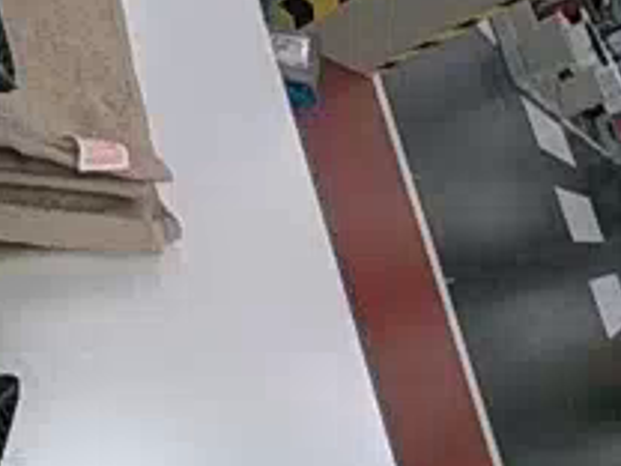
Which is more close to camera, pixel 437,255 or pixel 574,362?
pixel 437,255

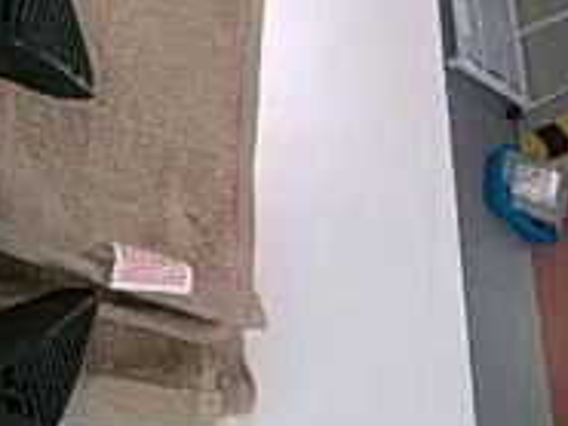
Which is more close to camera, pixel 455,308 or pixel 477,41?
pixel 455,308

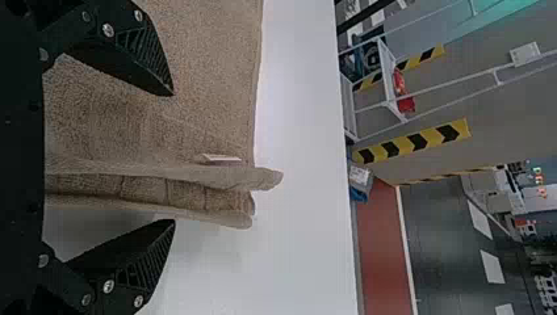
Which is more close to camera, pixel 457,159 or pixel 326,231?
pixel 326,231

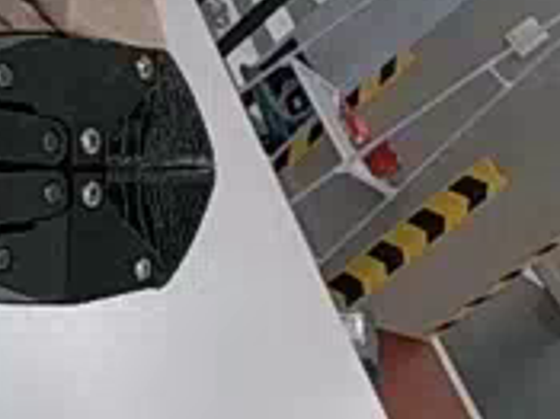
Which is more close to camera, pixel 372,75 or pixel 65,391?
pixel 65,391

